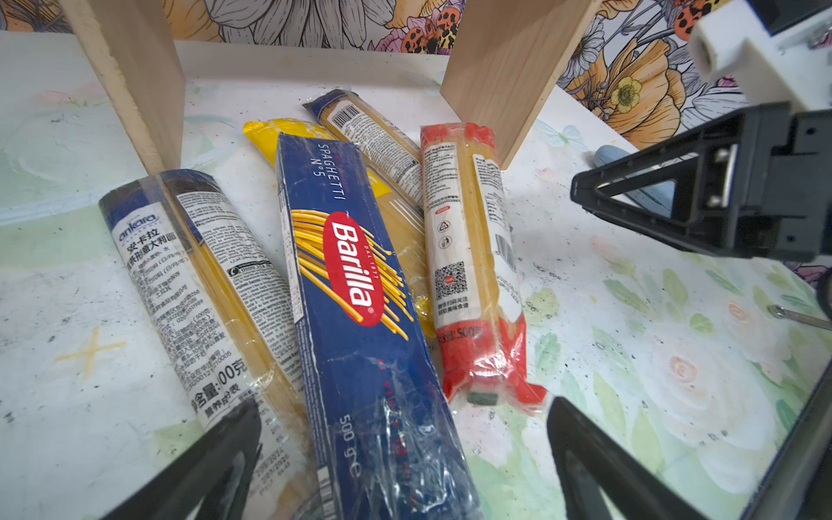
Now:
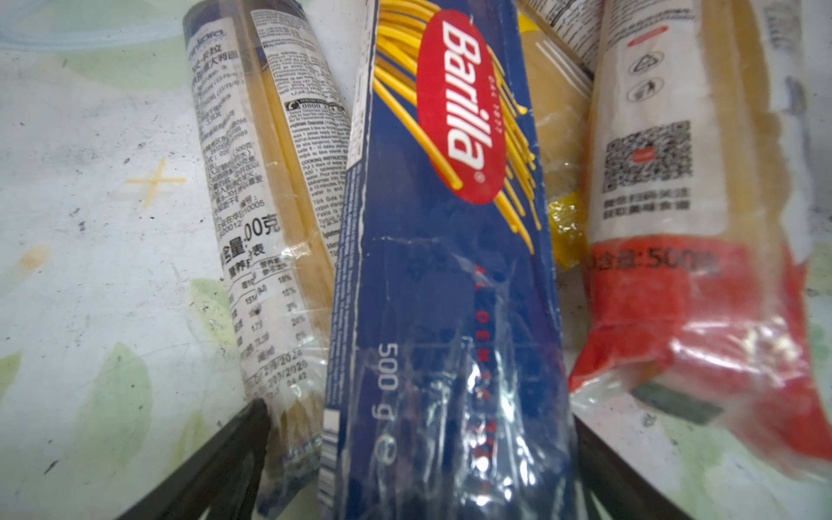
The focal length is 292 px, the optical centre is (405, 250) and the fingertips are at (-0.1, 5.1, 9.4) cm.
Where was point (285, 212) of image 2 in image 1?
[248, 355]
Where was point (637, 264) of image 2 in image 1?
[454, 338]
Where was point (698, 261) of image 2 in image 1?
[474, 331]
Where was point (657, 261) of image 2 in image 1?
[460, 334]
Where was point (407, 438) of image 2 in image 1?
[364, 458]
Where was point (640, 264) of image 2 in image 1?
[455, 337]
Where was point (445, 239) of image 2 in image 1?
[361, 350]
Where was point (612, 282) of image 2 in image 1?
[447, 349]
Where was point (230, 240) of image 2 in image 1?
[203, 387]
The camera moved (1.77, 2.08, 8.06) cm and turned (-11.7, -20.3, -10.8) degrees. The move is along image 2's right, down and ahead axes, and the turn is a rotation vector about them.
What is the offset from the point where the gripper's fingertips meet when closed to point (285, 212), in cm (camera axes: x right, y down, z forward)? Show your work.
In image 1: (248, 355)
Lens distortion: small
With the camera's turn undone = (248, 355) rotated by (11.7, 20.3, 10.8) degrees = (359, 266)
Parallax in x = 359 - 285 = 74 px
Pixels from centre = 359 - 405 = -46 px
Depth = (focal length * move right - pixels from centre * move ahead) / parallax = (292 * 1.77 - (-46) * 8.06) / 74 = (516.84 - (-370.76)) / 74 = 887.6 / 74 = 12.0 cm
Right of the camera: about -4.9 cm
Down from the camera: about -1.4 cm
From the fingertips = (right, down, depth) - fingertips = (-4.9, -1.4, 12.0) - (-0.1, 5.1, 9.4) = (-4.8, -6.5, 2.6) cm
Between the fingers? no
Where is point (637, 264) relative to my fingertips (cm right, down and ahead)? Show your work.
In image 1: (454, 338)
Lens distortion: small
With the camera's turn undone = (454, 338) rotated by (11.7, 20.3, 10.8) degrees = (553, 301)
Parallax in x = 553 - 637 = -84 px
Pixels from centre = 553 - 405 = 148 px
Depth = (focal length * move right - pixels from centre * move ahead) / parallax = (292 * 1.77 - 148 * 8.06) / (-84) = (516.84 - 1192.88) / (-84) = -676.04 / (-84) = 8.0 cm
Right of the camera = (x - centre x) * depth / focal length = (637 - 405) * 8.0 / 292 = 6.4 cm
Down from the camera = (y - centre y) * depth / focal length = (264 - 250) * 8.0 / 292 = 0.4 cm
From the fingertips = (right, down, depth) - fingertips = (6.4, 0.4, 8.0) - (-0.1, 5.1, 9.4) = (6.5, -4.7, -1.4) cm
Between the fingers? no
